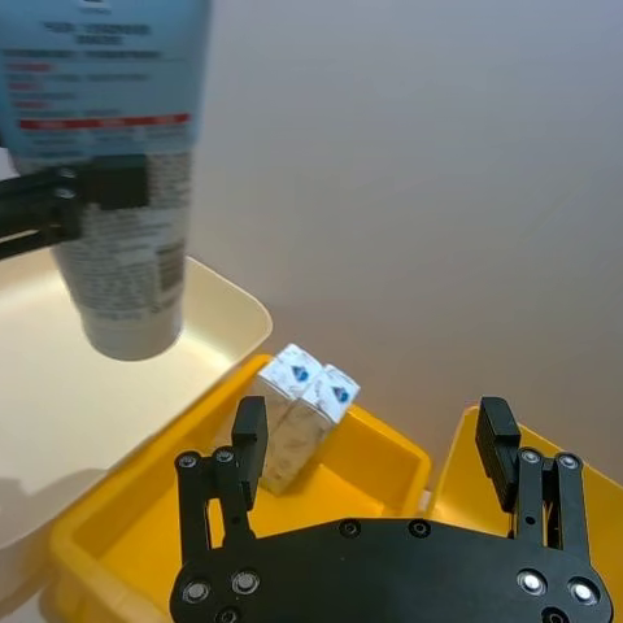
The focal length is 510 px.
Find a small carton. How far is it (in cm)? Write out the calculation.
Location: (318, 412)
Edges: (285, 414), (321, 443)
Size in pixels = sqrt((321 - 285)^2 + (443 - 414)^2) = 46 px
Physical size ≈ 3.4 cm
Distance from the camera = focal length * physical size / size in pixels = 510 * 3.4 / 46 = 37.7 cm
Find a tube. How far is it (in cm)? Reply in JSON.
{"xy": [87, 78], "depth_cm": 15.4}
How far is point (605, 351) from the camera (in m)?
0.408
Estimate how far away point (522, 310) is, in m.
0.423
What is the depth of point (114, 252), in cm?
20.0
